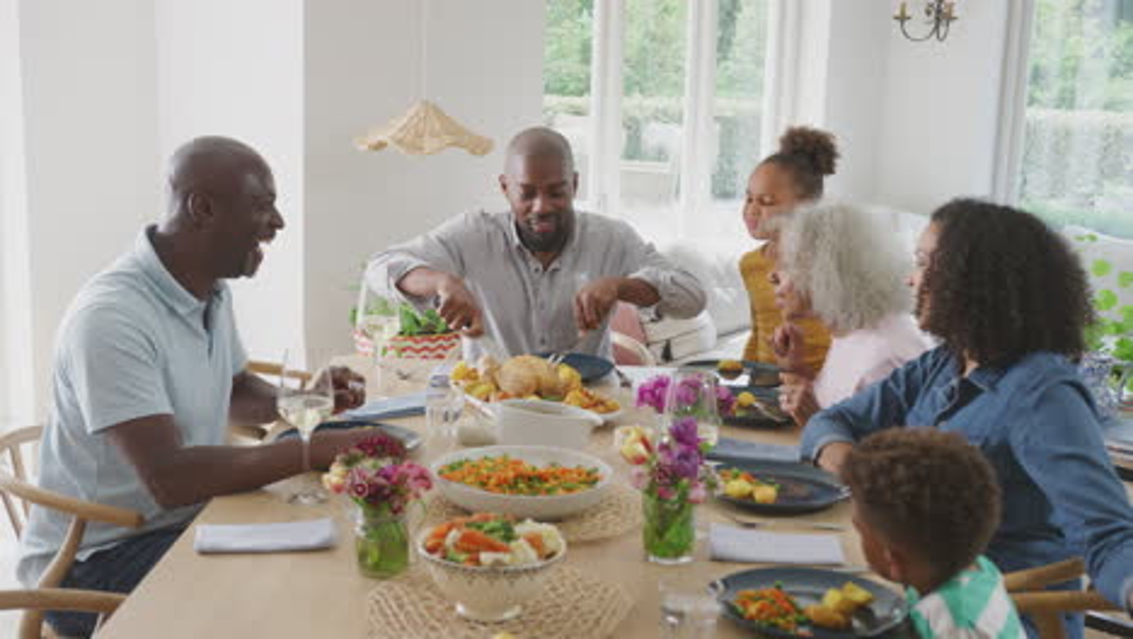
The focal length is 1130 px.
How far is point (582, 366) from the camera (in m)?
2.727
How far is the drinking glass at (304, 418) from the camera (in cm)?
185.4
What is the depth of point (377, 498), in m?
1.554
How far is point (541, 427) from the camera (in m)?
2.057
